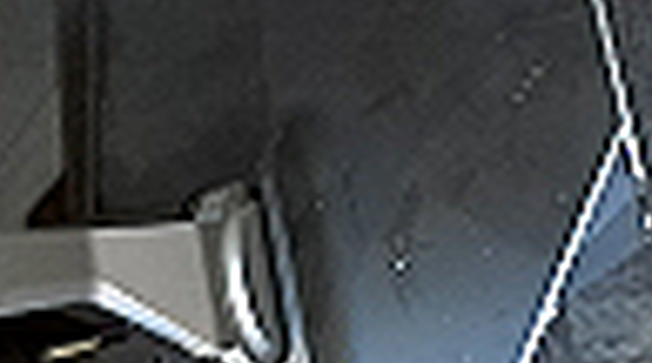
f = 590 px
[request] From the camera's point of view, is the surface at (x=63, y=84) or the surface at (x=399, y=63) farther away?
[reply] surface at (x=63, y=84)
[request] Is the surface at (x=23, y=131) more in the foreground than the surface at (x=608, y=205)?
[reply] No.
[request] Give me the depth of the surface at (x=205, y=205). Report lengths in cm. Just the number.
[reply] 36.5
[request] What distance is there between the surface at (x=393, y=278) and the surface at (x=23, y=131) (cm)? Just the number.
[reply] 35.2
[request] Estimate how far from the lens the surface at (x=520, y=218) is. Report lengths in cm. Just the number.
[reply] 37.9
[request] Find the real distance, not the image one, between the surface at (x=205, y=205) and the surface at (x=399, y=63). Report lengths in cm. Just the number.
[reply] 17.1
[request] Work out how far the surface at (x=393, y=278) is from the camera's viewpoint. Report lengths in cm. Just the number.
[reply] 39.7
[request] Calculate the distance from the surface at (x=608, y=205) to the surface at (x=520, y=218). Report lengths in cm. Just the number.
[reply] 5.5
